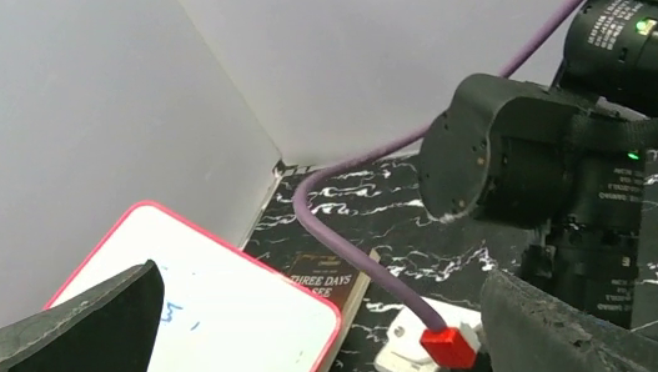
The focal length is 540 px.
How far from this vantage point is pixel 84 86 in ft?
2.40

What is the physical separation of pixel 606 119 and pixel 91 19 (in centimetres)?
70.4

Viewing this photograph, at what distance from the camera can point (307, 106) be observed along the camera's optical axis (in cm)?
94.0

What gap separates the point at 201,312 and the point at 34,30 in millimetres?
415

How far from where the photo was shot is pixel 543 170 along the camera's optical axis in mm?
253

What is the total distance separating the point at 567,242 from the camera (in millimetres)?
268

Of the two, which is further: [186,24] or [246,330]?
[186,24]

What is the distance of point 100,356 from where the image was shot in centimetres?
10.9

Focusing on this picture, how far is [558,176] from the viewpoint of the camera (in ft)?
0.84

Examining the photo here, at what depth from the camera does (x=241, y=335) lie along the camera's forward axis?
0.59 m

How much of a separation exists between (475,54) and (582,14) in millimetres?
496

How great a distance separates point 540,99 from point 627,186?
69 mm

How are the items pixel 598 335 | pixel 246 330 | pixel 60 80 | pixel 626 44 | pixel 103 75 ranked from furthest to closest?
1. pixel 103 75
2. pixel 60 80
3. pixel 246 330
4. pixel 626 44
5. pixel 598 335

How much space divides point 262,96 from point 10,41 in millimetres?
407

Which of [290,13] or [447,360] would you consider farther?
[290,13]

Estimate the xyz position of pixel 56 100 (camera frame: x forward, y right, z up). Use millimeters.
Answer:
(698, -352, 110)

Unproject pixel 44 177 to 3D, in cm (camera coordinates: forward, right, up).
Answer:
(67.3, -35.7, 1.0)

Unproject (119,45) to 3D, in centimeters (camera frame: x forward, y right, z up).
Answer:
(78.2, -30.1, 20.1)

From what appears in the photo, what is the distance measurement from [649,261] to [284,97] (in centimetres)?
61.7

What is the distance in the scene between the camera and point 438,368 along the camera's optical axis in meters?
0.24

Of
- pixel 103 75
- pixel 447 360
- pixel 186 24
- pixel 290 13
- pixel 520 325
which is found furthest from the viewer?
pixel 186 24

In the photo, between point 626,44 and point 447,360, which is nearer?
point 447,360

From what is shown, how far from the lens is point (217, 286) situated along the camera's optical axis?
0.62 meters
